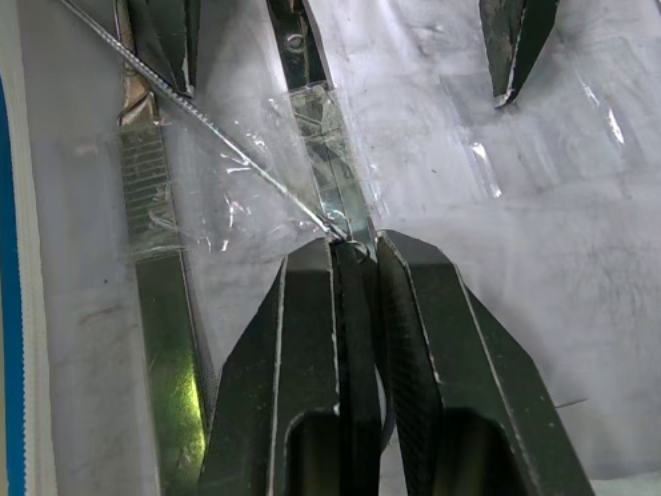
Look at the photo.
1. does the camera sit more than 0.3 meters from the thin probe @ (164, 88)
No
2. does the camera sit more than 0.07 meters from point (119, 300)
Yes
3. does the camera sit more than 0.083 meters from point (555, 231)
Yes
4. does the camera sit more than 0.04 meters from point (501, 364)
Yes
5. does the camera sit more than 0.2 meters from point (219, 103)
No
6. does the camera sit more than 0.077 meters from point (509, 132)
Yes
